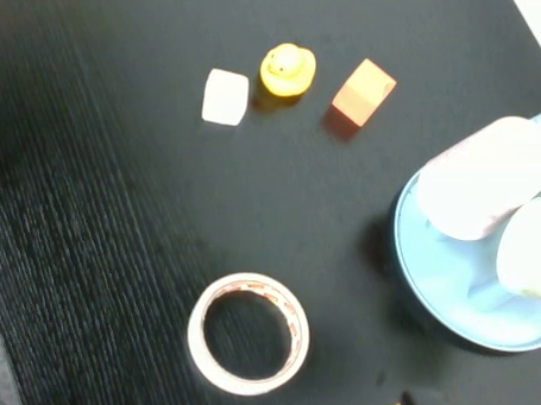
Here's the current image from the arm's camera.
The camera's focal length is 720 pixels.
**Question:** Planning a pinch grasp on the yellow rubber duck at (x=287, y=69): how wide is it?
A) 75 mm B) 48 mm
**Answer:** B) 48 mm

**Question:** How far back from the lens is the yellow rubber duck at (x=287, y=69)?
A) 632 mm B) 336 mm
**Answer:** A) 632 mm

